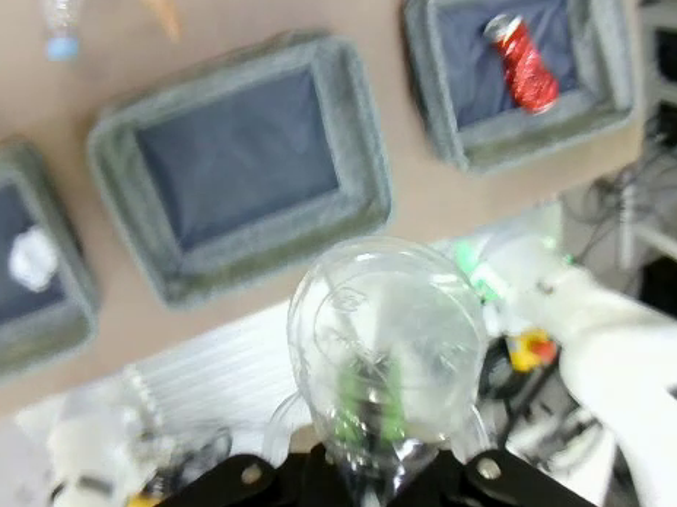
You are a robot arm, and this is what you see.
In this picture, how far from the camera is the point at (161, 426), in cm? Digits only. 86.8
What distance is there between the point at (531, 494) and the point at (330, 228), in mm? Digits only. 549
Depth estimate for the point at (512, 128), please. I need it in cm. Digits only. 67.0
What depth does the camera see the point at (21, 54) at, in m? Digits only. 0.462
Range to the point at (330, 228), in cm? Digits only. 63.5
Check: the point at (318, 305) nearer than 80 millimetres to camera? no
